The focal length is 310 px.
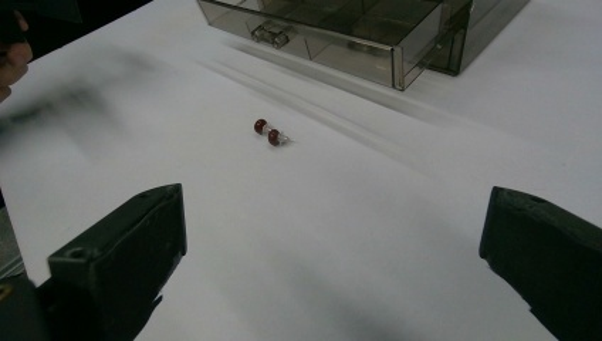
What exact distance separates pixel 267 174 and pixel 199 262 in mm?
71

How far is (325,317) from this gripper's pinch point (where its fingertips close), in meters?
0.073

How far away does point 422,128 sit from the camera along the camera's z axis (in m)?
0.207

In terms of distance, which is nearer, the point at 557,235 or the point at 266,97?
the point at 557,235

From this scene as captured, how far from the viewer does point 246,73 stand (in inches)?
12.04

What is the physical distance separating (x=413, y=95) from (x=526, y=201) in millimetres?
172

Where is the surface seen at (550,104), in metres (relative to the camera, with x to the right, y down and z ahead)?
(0.159, -0.042, 0.195)

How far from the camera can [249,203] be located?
0.201 meters

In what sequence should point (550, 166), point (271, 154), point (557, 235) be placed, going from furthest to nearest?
point (271, 154)
point (550, 166)
point (557, 235)

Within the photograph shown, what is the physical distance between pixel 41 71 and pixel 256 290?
1.610 ft

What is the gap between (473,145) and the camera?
0.189 m

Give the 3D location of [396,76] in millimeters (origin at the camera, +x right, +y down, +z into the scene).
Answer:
(58, -57, 185)

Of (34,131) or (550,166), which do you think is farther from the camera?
(34,131)

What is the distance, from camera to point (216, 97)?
0.291m

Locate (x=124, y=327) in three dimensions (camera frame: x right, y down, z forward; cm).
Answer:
(-3.5, 3.1, 6.0)

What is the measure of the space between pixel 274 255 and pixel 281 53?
218mm

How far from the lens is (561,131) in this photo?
0.181 metres

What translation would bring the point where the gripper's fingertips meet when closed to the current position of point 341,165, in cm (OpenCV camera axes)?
(1.8, -1.0, 9.2)

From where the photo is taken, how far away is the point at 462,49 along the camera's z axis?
0.714 feet

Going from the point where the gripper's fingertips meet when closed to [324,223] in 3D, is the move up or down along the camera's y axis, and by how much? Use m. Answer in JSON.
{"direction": "down", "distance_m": 0.024}

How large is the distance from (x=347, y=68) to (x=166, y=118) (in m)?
0.175

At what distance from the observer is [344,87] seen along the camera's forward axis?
10.03 inches

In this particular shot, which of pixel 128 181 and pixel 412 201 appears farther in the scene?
pixel 128 181

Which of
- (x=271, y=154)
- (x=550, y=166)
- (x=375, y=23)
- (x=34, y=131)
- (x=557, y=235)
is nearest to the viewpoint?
(x=557, y=235)

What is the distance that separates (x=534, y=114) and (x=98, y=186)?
1.048ft

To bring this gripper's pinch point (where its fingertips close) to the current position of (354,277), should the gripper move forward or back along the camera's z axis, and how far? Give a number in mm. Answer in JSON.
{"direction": "forward", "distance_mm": 44}

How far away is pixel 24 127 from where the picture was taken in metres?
0.343
